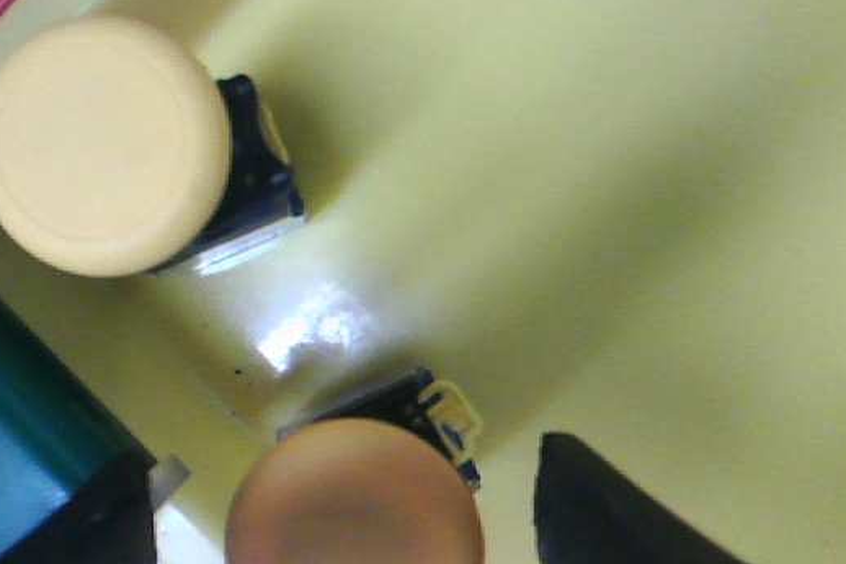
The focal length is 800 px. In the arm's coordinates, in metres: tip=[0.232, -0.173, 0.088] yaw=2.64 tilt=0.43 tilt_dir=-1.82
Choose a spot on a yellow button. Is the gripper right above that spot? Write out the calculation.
Yellow button: pixel (355, 546)
Spot straight below the gripper: (355, 506)
Offset right in the image ≈ 0.000 m
Offset up in the image ≈ -0.004 m
Image right, in the arm's axes = (cos(yaw), sin(yaw)) = (cos(2.64), sin(2.64)) = (-0.877, 0.481)
Image up, in the arm's axes = (-sin(yaw), cos(yaw)) = (-0.481, -0.877)
Move = offset right × image right + offset up × image up = 0.000 × (-0.877, 0.481) + (-0.004) × (-0.481, -0.877) = (0.002, 0.004) m
Target = tip + move = (0.232, -0.173) + (0.002, 0.004) = (0.234, -0.169) m
Distance to move = √(0.002² + 0.004²) = 0.004 m
Lined up (within 0.02 m)? 0.004 < 0.02, so yes
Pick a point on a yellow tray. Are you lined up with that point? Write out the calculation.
Yellow tray: pixel (601, 157)
Spot straight below the gripper: (355, 506)
Offset right in the image ≈ 0.051 m
Offset up in the image ≈ 0.065 m
Image right, in the arm's axes = (cos(yaw), sin(yaw)) = (cos(2.64), sin(2.64)) = (-0.877, 0.481)
Image up, in the arm's axes = (-sin(yaw), cos(yaw)) = (-0.481, -0.877)
Move = offset right × image right + offset up × image up = 0.051 × (-0.877, 0.481) + 0.065 × (-0.481, -0.877) = (-0.076, -0.032) m
Target = tip + move = (0.232, -0.173) + (-0.076, -0.032) = (0.156, -0.205) m
Distance to move = √((-0.076)² + (-0.032)²) = 0.082 m
Lined up (within 0.02 m)? 0.082 ≥ 0.02, so no
